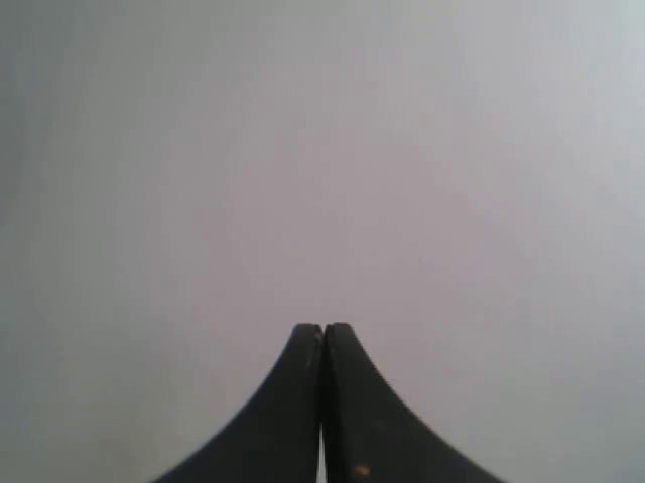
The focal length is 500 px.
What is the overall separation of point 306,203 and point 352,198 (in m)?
0.04

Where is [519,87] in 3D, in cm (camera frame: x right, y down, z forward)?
(15.4, -10.8, 39.0)

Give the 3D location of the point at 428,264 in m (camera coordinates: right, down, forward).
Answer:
(0.083, 0.031, 0.386)

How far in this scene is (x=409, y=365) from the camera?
1.254ft

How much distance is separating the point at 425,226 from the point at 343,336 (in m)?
0.29

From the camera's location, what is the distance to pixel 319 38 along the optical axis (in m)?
0.39

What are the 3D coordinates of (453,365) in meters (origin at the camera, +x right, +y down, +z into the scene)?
(0.101, 0.108, 0.383)

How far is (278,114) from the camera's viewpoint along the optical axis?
379 mm

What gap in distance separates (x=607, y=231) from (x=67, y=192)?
41.5 cm

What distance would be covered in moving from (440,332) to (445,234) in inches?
2.97

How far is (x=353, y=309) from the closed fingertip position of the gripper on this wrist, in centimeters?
26.3

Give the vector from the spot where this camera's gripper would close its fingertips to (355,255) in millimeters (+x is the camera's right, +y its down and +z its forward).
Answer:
(26, -8, 263)

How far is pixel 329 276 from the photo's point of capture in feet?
1.24

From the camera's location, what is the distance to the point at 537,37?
1.286ft

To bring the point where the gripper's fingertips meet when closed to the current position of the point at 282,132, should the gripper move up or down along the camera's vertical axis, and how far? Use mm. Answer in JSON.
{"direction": "up", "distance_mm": 102}

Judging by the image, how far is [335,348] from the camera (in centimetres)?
10.0

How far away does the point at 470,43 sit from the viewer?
0.39 metres

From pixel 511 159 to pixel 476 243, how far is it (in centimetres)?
7.1

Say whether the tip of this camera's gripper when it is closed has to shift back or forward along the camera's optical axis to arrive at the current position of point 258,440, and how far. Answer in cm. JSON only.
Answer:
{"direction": "back", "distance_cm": 5.0}

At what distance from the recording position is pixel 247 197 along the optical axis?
1.235 feet

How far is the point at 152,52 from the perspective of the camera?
0.39m

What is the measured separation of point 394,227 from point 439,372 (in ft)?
0.38
